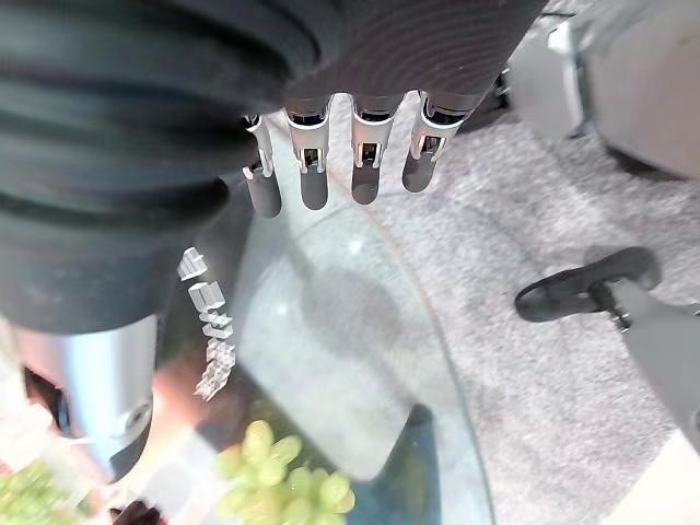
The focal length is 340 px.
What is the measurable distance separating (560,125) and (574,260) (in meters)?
0.41

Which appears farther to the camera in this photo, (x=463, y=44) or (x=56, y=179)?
(x=463, y=44)

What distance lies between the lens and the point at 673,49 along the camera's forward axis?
0.12 meters

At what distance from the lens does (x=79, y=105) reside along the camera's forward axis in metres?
0.04

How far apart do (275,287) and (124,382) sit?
11.38 inches

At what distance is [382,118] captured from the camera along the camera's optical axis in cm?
13.1

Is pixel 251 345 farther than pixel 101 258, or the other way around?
pixel 251 345

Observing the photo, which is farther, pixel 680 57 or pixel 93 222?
pixel 680 57

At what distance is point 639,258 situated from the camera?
1.683ft

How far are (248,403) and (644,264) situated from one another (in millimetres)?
584

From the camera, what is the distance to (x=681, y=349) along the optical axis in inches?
12.80

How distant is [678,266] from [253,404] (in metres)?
0.64

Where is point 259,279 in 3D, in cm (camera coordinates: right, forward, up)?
(-6.9, 32.5, 0.0)

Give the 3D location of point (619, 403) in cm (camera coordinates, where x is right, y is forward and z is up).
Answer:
(51.6, 62.7, -22.2)

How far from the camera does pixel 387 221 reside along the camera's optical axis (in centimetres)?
61.2

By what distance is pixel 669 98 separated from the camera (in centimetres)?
12.2

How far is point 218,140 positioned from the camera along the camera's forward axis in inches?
2.07

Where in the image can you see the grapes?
[275,481]
